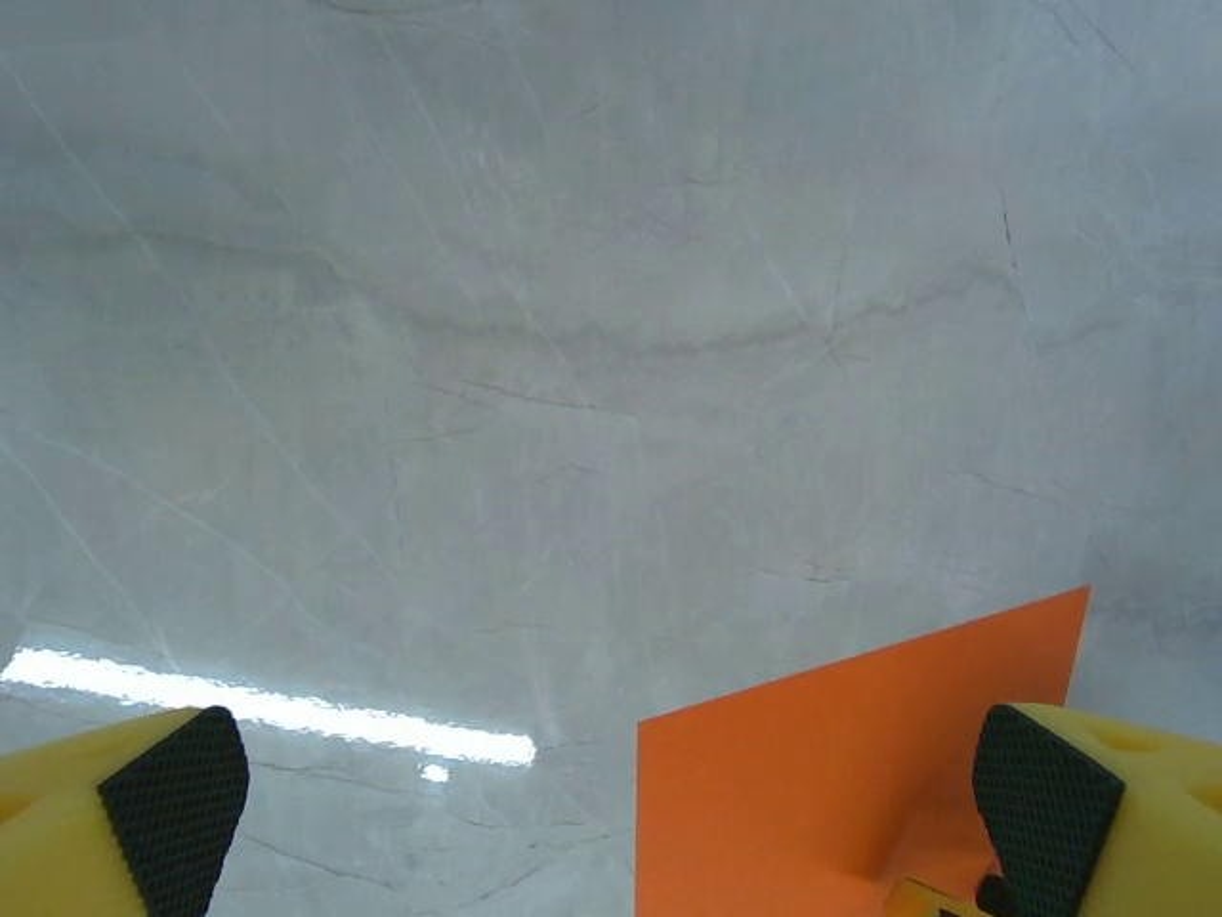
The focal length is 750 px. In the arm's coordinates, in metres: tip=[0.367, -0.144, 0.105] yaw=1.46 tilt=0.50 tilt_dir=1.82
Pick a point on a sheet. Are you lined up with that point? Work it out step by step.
Sheet: pixel (841, 765)
Spot straight below the gripper: (428, 523)
Offset right in the image ~ 0.134 m
Offset up in the image ~ -0.112 m
Image right, in the arm's axes = (cos(yaw), sin(yaw)) = (cos(1.46), sin(1.46)) = (0.111, 0.994)
Image up, in the arm's axes = (-sin(yaw), cos(yaw)) = (-0.994, 0.111)
Move = offset right * image right + offset up * image up = 0.134 * (0.111, 0.994) + (-0.112) * (-0.994, 0.111) = (0.126, 0.121) m
Target = tip + move = (0.367, -0.144) + (0.126, 0.121) = (0.493, -0.023) m
Length of the move = sqrt(0.126**2 + 0.121**2) = 0.175 m
Lined up (within 0.02 m)? 0.175 >= 0.02, so no
